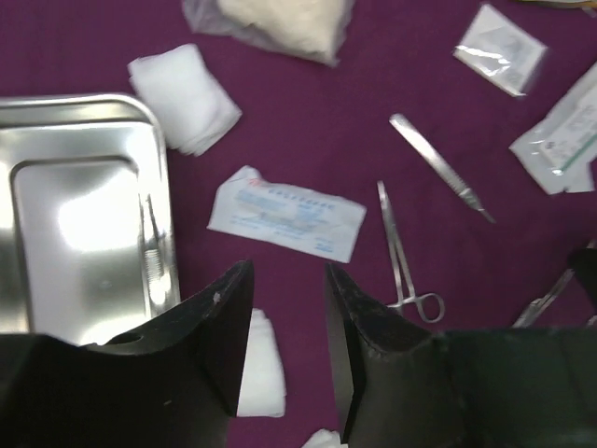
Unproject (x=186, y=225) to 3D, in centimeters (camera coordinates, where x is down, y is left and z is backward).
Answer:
(-0.3, 8.9, -28.2)

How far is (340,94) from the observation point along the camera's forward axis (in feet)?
0.938

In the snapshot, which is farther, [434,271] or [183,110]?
[434,271]

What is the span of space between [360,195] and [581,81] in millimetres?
210

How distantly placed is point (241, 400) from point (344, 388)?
0.742 feet

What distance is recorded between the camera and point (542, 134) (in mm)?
303

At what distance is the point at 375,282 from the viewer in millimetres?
300

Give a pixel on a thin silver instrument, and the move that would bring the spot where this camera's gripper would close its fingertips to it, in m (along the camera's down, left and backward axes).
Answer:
(152,245), offset (-0.003, 0.109, -0.131)

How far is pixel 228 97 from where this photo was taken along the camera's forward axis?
273mm

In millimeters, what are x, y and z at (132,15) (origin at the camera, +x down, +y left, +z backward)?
(-158, 124, -267)

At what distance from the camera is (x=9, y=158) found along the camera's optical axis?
0.865 ft

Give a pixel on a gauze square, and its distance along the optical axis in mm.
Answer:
[184,98], 262 mm

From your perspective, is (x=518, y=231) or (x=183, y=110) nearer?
(x=183, y=110)

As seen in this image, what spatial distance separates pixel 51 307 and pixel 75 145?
12.5 cm

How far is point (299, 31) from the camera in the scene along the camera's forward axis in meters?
0.258

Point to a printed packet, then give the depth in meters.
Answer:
[284, 213], 0.281 meters

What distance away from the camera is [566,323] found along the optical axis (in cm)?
32.0

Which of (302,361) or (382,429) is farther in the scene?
(302,361)

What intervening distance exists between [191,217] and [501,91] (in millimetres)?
272

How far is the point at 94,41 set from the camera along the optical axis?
265 millimetres
